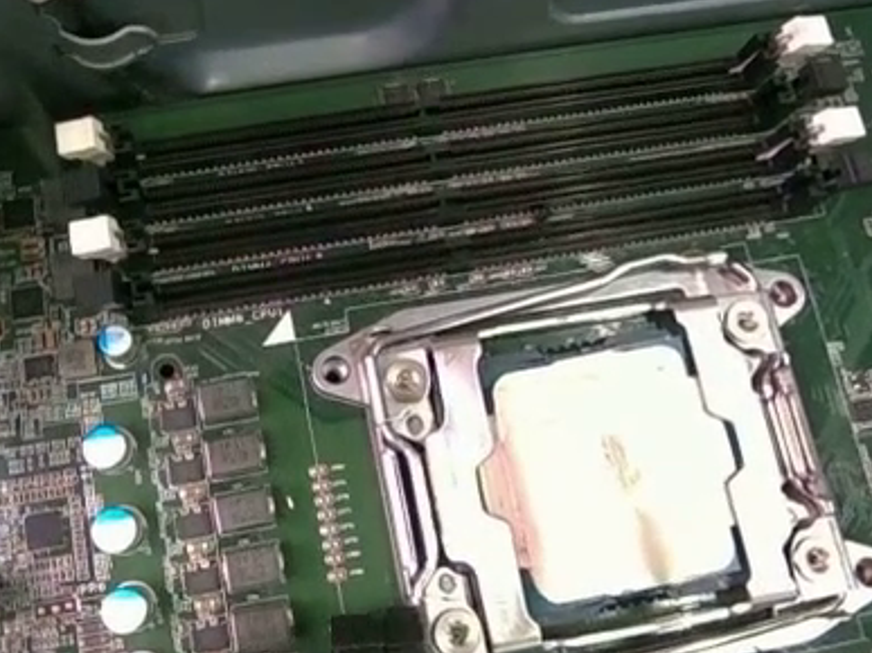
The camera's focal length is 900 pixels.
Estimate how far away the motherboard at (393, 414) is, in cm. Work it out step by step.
True span: about 10.7 cm
Opposite edges: (346, 80), (421, 608)
Span in pixels = sqrt((421 - 346)^2 + (608 - 80)^2) = 533 px
Distance = focal length * true span / span in pixels = 900 * 10.7 / 533 = 18.1 cm
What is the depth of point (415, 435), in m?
0.170
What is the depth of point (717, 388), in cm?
17.2
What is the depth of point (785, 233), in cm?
18.8
